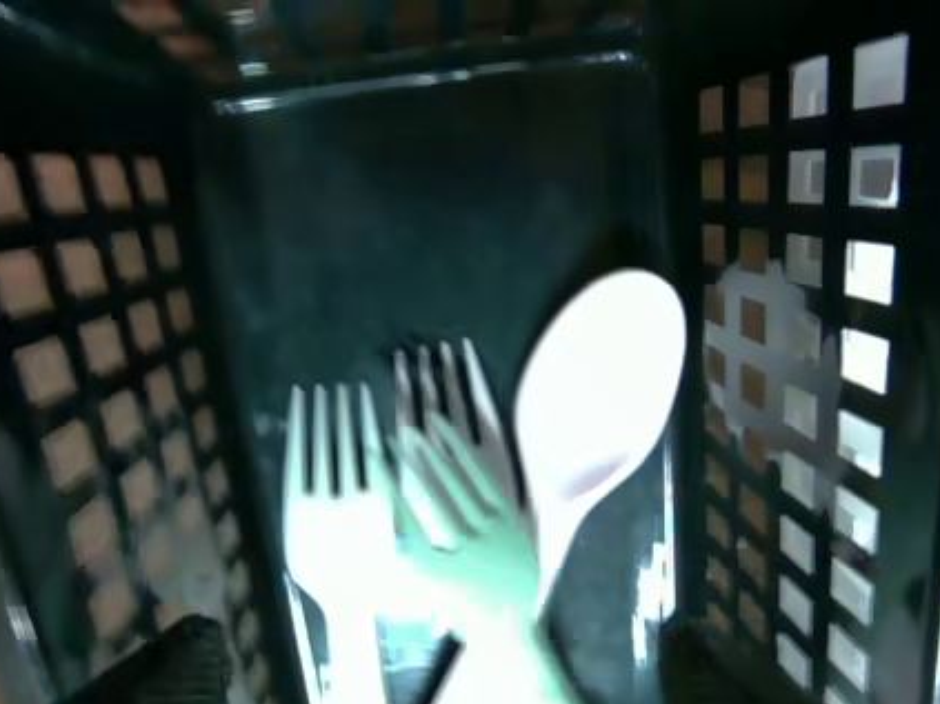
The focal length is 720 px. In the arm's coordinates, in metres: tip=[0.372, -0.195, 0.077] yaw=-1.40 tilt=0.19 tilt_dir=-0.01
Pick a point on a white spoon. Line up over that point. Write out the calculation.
White spoon: pixel (596, 396)
Going straight down, the gripper lands at: (421, 466)
Offset right in the picture ≈ 0.039 m
Offset up in the picture ≈ 0.017 m
Picture right, in the arm's axes = (cos(yaw), sin(yaw)) = (cos(-1.40), sin(-1.40)) = (0.170, -0.985)
Picture up, in the arm's axes = (-sin(yaw), cos(yaw)) = (0.985, 0.170)
Move = offset right × picture right + offset up × picture up = 0.039 × (0.170, -0.985) + 0.017 × (0.985, 0.170) = (0.023, -0.036) m
Goal = tip + move = (0.372, -0.195) + (0.023, -0.036) = (0.395, -0.231) m
Distance to move = √(0.023² + (-0.036)²) = 0.043 m
Lined up before moving (within 0.02 m)? 0.043 ≥ 0.02, so no
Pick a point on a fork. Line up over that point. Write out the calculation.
Fork: pixel (338, 536)
Going straight down, the gripper lands at: (421, 466)
Offset right in the picture ≈ -0.019 m
Offset up in the picture ≈ -0.017 m
Picture right, in the arm's axes = (cos(yaw), sin(yaw)) = (cos(-1.40), sin(-1.40)) = (0.170, -0.985)
Picture up, in the arm's axes = (-sin(yaw), cos(yaw)) = (0.985, 0.170)
Move = offset right × picture right + offset up × picture up = -0.019 × (0.170, -0.985) + (-0.017) × (0.985, 0.170) = (-0.020, 0.016) m
Goal = tip + move = (0.372, -0.195) + (-0.020, 0.016) = (0.352, -0.179) m
Distance to move = √((-0.020)² + 0.016²) = 0.026 m
Lined up before moving (within 0.02 m)? 0.026 ≥ 0.02, so no
